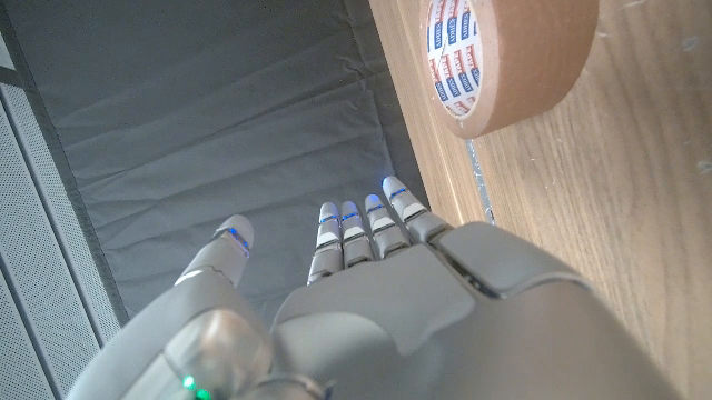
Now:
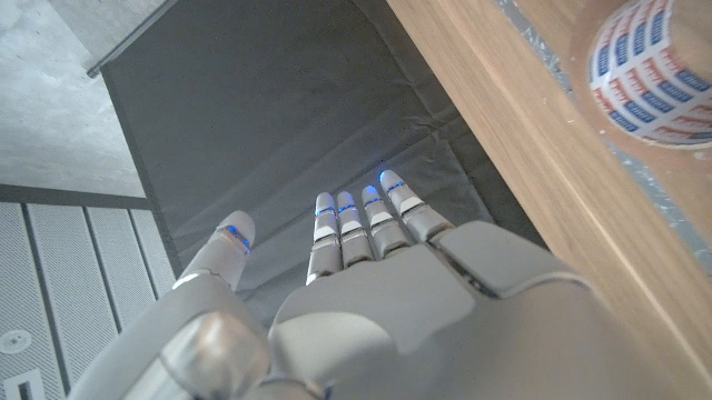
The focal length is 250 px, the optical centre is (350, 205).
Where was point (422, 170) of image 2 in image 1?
[345, 114]
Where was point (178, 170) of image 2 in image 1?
[63, 43]
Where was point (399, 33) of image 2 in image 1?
out of view
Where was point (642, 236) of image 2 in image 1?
[468, 196]
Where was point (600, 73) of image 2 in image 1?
[434, 46]
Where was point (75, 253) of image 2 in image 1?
out of view
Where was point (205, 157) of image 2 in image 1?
[103, 36]
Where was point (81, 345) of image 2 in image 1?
out of view
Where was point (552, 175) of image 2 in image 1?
[434, 139]
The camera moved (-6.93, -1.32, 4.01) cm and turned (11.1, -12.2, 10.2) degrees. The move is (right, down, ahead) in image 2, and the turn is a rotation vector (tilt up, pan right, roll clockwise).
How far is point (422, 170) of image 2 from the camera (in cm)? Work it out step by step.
Same point in image 1: (345, 114)
Lens distortion: small, but non-square pixels can throw off triangulation
Estimated depth ≈ 54.0 cm
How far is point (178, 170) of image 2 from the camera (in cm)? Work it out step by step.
Same point in image 1: (63, 43)
Lens distortion: small, but non-square pixels can throw off triangulation
Estimated depth ≈ 73.7 cm
